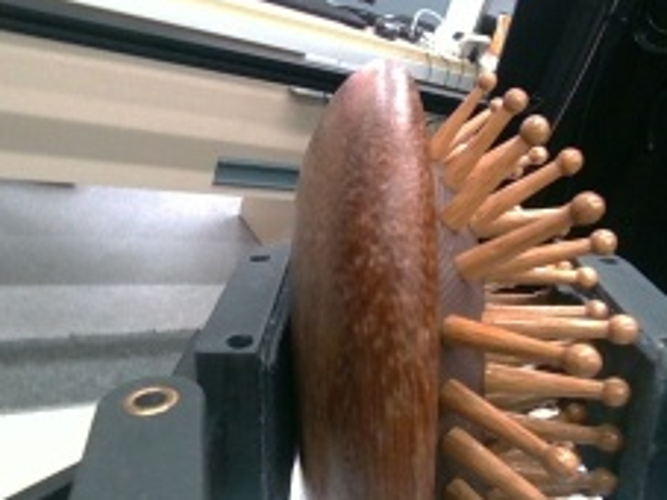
Q1. Need to know if the spot at (160, 204) is further from the camera than the spot at (527, 25).
A1. yes

Q2. I need the actual distance from the spot at (160, 204) to the spot at (242, 442), not the on-screen one. I need it in m.
A2. ~2.05 m

Q3. So how far away from us is the spot at (242, 442) in this picture (m)?
A3. ~0.08 m

Q4. Tell me how far it is between the spot at (277, 216) and the spot at (77, 330). I need it in m.
A4. ~0.72 m

Q5. Work out how far the spot at (77, 330) is from the camera's viewpoint. I need it in m.
A5. ~1.42 m

Q6. If I'm looking through this camera, how far away is the spot at (277, 216) (m)?
A6. ~1.95 m

